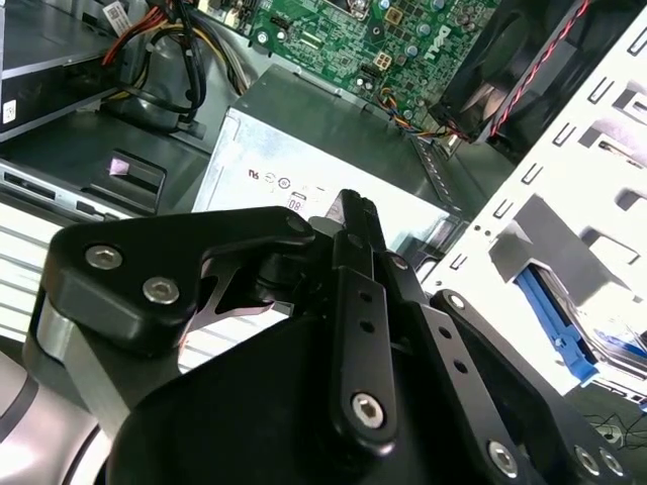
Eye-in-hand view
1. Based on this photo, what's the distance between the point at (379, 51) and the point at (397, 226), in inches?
6.3 inches
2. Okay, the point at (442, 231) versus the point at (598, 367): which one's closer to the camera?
The point at (442, 231)
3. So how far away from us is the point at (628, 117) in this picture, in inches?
13.2 inches
